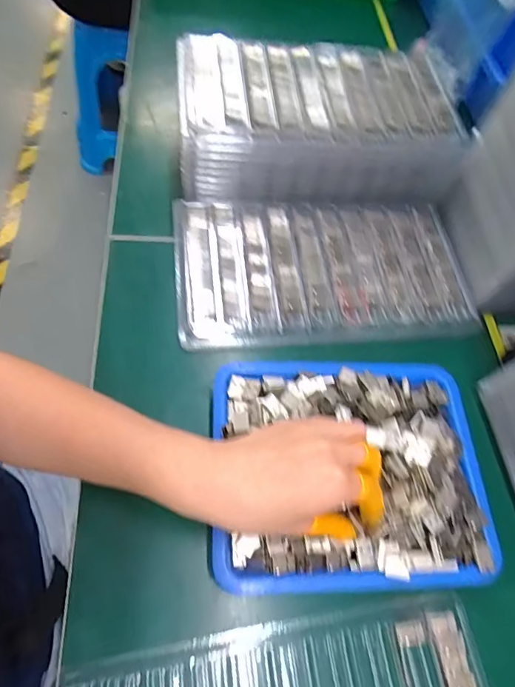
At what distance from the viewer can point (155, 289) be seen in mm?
423

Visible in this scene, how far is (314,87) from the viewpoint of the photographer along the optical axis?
0.46 m

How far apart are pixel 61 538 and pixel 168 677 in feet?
0.76

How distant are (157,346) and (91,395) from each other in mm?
90

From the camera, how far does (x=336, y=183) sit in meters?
0.49

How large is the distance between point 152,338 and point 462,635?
1.106ft

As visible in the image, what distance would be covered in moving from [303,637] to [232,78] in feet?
1.75

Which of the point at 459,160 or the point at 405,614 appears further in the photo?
the point at 459,160

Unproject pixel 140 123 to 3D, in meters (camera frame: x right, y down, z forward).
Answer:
(-0.163, -0.306, 0.619)

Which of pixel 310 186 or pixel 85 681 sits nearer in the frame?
pixel 85 681

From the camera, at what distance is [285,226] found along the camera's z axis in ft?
1.55

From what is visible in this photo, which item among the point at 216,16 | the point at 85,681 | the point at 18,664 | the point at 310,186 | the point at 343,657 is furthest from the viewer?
the point at 216,16

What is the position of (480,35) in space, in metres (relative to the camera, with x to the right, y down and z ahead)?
(0.285, -0.392, 0.567)

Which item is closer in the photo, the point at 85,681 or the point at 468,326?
the point at 85,681

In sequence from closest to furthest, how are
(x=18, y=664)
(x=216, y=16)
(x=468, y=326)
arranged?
(x=18, y=664) → (x=468, y=326) → (x=216, y=16)

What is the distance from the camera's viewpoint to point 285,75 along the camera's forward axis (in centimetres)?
47.8

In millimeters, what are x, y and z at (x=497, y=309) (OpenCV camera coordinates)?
(247, -35, 458)

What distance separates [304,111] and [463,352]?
0.945ft

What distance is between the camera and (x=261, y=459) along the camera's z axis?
0.28 metres

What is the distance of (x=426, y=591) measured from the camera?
0.33 metres

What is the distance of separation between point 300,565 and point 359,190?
39.0 centimetres

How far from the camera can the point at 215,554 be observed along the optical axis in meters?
0.31

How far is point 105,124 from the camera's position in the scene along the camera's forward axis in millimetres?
1358
